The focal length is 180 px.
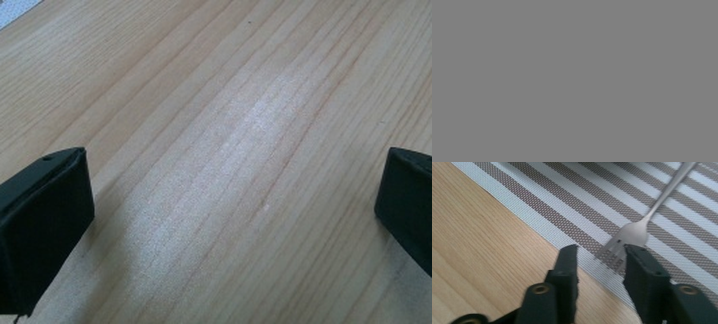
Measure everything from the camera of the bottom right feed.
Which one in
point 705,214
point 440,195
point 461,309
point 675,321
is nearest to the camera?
point 675,321

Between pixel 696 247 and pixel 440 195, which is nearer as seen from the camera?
pixel 696 247

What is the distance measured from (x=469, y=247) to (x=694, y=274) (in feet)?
0.589

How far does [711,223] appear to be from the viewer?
0.153 m

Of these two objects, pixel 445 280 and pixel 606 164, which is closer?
pixel 445 280

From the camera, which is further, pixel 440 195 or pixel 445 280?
pixel 440 195

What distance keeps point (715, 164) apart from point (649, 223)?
0.104m

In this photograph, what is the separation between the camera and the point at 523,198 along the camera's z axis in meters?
0.172

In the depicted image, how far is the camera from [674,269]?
0.138 meters

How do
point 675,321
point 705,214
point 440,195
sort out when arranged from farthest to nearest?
point 440,195 → point 705,214 → point 675,321

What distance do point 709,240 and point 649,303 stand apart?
114mm

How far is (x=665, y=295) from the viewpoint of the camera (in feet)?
0.234

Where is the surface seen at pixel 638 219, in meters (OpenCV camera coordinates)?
(0.055, -0.020, 0.158)

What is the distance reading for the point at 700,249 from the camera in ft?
0.472

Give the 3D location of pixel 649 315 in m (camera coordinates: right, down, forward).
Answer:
(0.031, 0.031, 0.074)

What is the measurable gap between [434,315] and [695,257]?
20.0 cm

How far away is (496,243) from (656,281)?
0.129 metres

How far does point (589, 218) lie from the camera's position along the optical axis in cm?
16.0

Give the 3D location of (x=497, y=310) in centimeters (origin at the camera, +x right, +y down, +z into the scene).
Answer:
(-5.5, 4.9, 13.2)

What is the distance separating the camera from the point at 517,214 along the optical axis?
165 millimetres

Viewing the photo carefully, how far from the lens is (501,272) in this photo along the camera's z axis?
5.66 inches

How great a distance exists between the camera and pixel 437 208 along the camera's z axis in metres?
0.172

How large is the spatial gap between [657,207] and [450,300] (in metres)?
0.183
